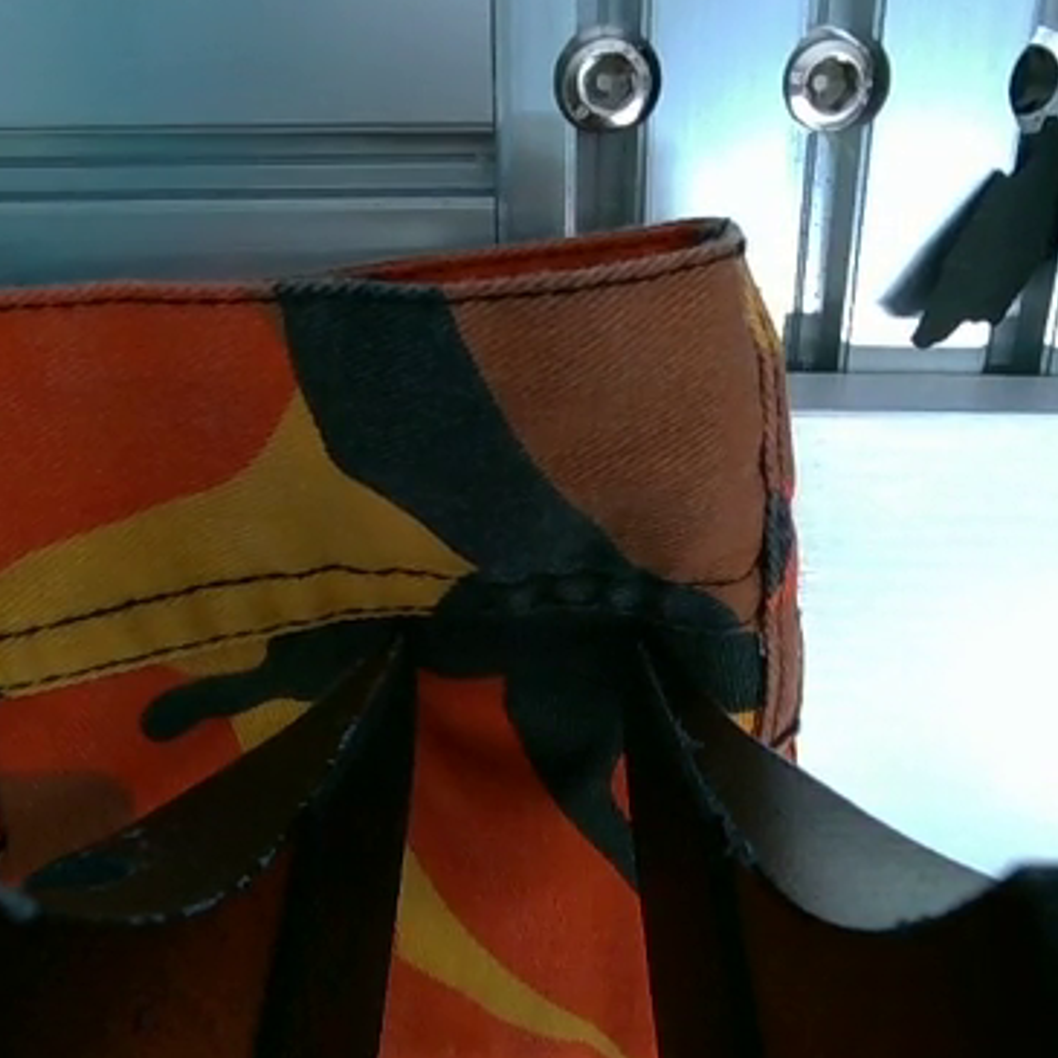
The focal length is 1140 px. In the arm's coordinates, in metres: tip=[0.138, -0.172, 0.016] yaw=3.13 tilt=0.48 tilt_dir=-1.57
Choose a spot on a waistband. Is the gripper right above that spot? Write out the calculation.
Waistband: at (473, 311)
Going straight down, the gripper lands at: (513, 663)
Gap right in the image ≈ -0.005 m
Gap up in the image ≈ 0.048 m
Image right, in the arm's axes = (cos(yaw), sin(yaw)) = (cos(3.13), sin(3.13)) = (-1.000, 0.012)
Image up, in the arm's axes = (-sin(yaw), cos(yaw)) = (-0.012, -1.000)
Move = gap right × image right + gap up × image up = -0.005 × (-1.000, 0.012) + 0.048 × (-0.012, -1.000) = (0.004, -0.048) m
New position = tip + move = (0.138, -0.172) + (0.004, -0.048) = (0.142, -0.220) m
Distance to move = √(0.004² + (-0.048)²) = 0.048 m
Lined up (within 0.02 m)? 0.048 ≥ 0.02, so no
